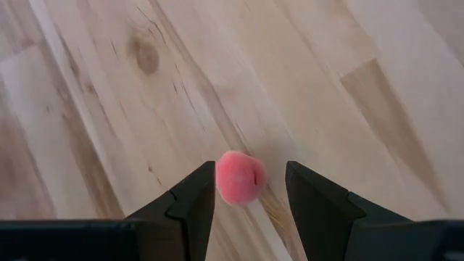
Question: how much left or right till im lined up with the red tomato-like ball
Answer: 6mm to the left

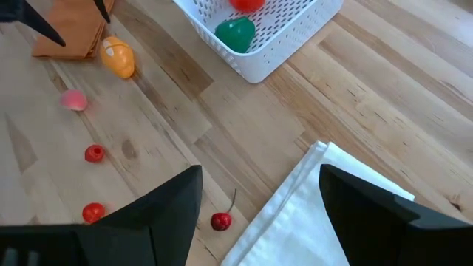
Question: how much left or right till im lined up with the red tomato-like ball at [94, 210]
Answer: 195mm to the left

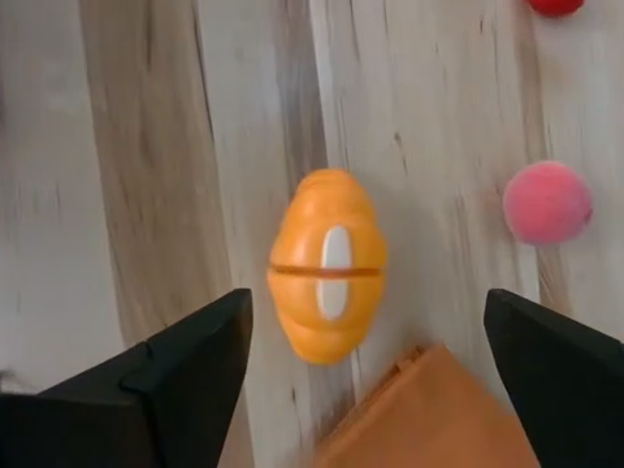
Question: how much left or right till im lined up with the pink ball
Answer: 70mm to the right

